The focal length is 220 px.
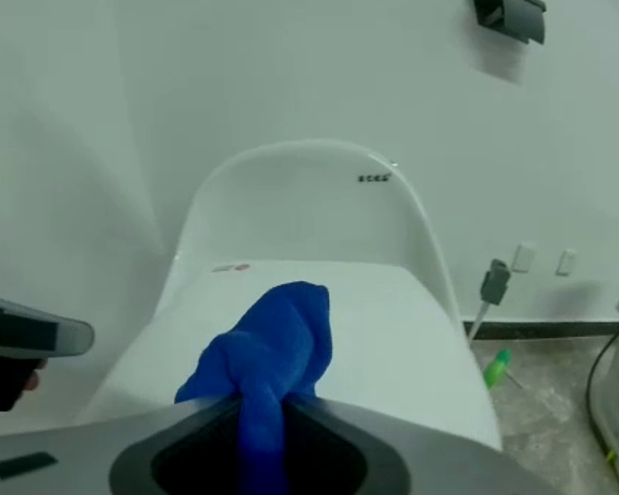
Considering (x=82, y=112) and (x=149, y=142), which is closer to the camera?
(x=82, y=112)

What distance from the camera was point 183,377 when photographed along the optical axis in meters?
0.161

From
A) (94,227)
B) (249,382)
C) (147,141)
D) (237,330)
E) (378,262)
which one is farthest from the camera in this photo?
(147,141)

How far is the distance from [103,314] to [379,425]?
0.741 meters

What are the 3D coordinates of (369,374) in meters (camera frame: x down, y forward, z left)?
(0.108, 0.176, -0.057)

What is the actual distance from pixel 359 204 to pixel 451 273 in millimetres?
530

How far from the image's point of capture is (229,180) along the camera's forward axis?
0.350 meters

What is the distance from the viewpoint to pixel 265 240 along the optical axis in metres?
0.353

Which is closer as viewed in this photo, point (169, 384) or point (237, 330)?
point (237, 330)

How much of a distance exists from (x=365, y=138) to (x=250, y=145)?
30.7cm

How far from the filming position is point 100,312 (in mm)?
440

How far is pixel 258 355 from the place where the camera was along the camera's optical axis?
3.78 inches

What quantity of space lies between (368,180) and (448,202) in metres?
0.404

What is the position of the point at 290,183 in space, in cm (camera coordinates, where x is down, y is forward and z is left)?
(-10.2, 35.5, 2.8)

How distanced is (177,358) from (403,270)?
31.0 cm

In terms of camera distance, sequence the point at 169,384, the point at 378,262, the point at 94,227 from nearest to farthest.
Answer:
1. the point at 169,384
2. the point at 378,262
3. the point at 94,227

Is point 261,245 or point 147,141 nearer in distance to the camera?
point 261,245

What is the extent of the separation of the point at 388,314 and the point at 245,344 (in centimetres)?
18.6

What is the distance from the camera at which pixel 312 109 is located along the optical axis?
55.6cm

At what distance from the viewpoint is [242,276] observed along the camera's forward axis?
293mm

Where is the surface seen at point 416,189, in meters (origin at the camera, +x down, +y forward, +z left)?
(-0.163, 0.610, -0.296)

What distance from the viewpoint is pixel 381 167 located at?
34.5cm

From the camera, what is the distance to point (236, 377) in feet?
0.296
